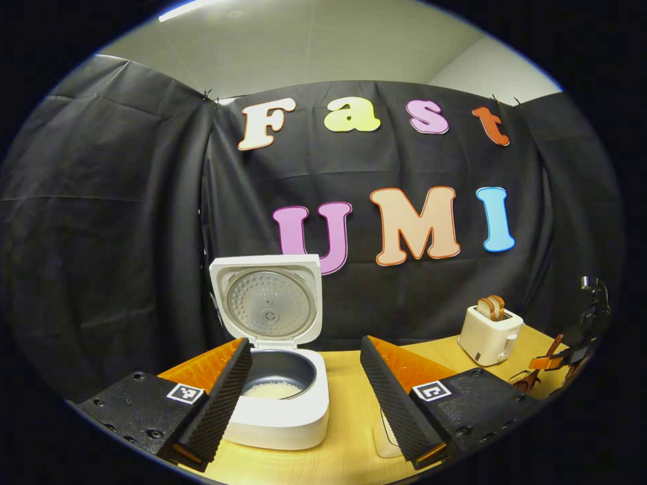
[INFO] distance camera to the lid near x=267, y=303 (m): 0.42
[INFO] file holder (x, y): no file holder visible
